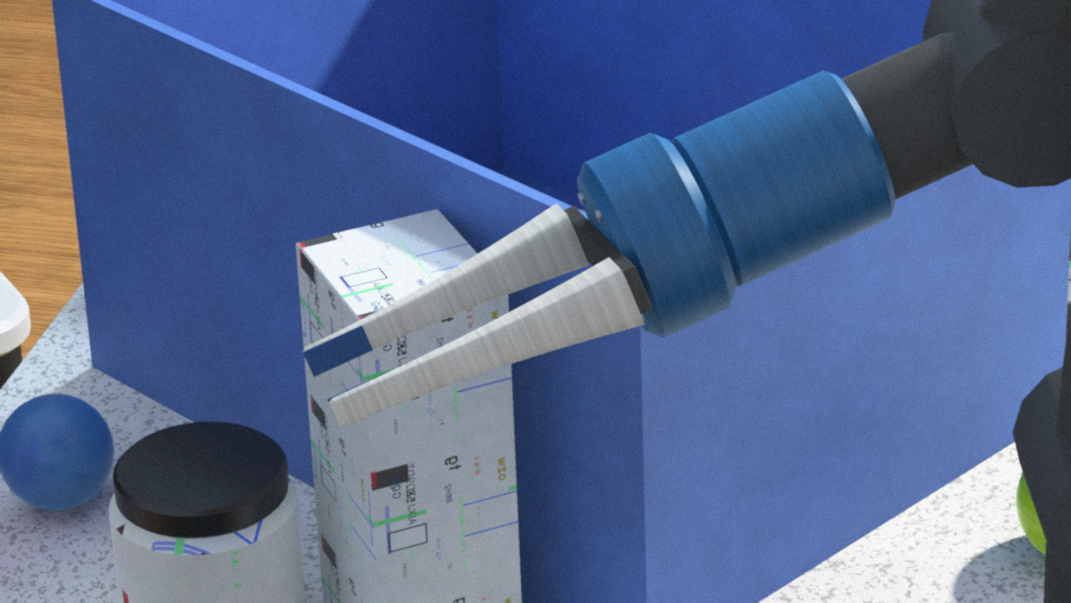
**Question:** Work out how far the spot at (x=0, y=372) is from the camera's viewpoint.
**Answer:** Its depth is about 290 cm.

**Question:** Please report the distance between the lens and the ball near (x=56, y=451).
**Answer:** Roughly 177 cm from the viewpoint.

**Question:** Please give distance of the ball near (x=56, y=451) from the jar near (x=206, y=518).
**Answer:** 17 cm

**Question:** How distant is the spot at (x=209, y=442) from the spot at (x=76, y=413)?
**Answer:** Estimated: 13 cm.

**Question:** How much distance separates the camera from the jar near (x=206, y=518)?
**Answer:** About 162 cm.

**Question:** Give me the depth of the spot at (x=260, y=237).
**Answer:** I'd estimate 176 cm.

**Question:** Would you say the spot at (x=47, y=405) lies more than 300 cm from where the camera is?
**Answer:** No

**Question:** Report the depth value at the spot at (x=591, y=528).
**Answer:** The camera is 166 cm from the spot at (x=591, y=528).

